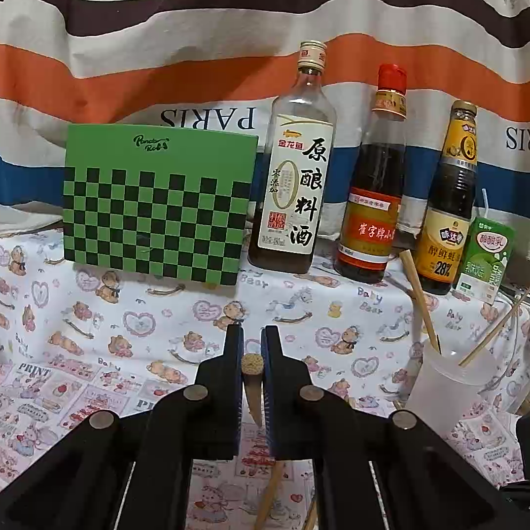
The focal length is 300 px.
the red cap @ (x=393, y=76) distance from lens: 268 millimeters.
the white label @ (x=302, y=140) longest dimension: 138 millimeters.
width (the white label @ (x=302, y=140)): 57 millimeters.
est. distance the printed cloth @ (x=229, y=5) to the white label @ (x=302, y=140): 181 millimeters.
